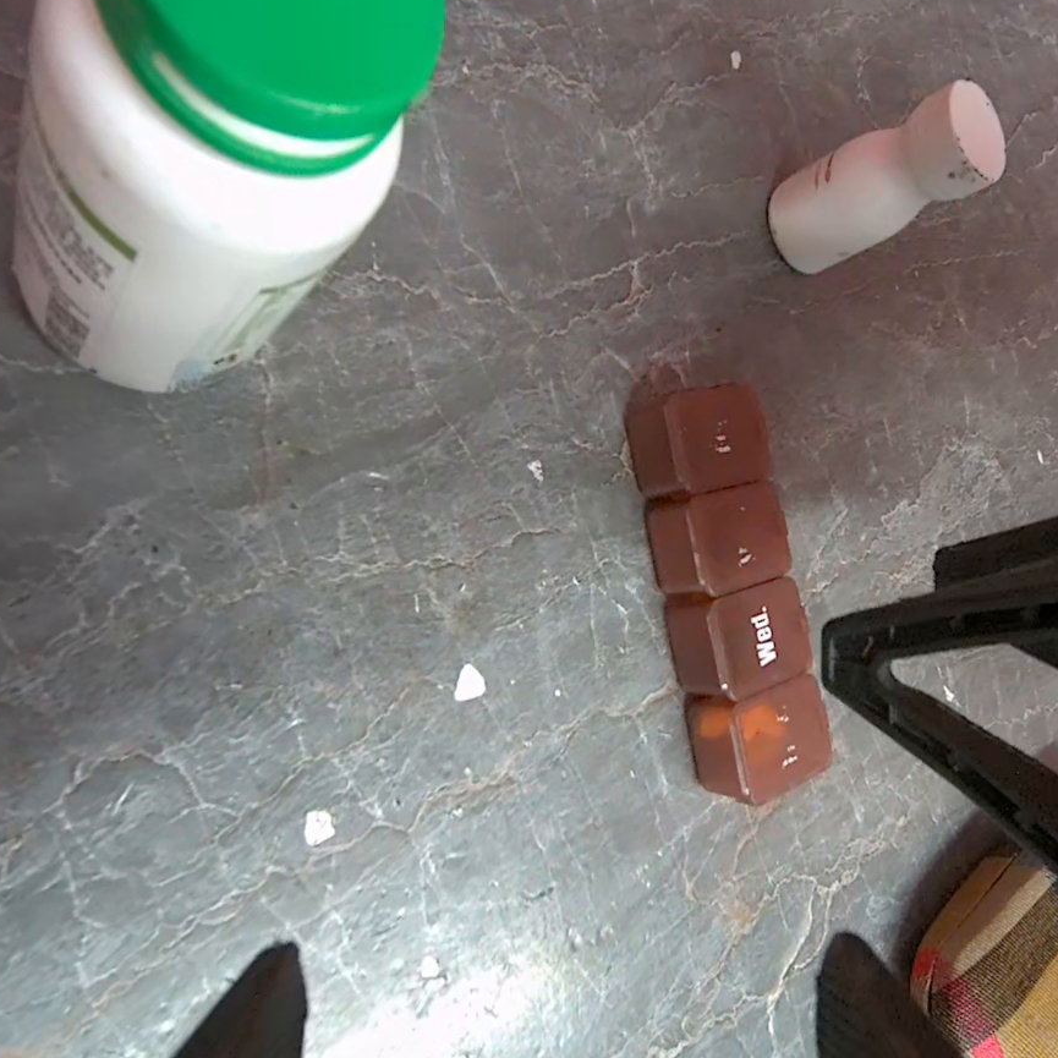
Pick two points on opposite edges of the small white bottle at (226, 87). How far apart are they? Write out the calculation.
True size ≈ 4.8 cm
Opposite edges: (30, 63), (406, 109)
Size in the image = √((406 - 30)² + (109 - 63)²) = 379 px
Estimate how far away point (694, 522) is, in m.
0.239
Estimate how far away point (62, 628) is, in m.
0.166
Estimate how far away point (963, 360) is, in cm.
37.6
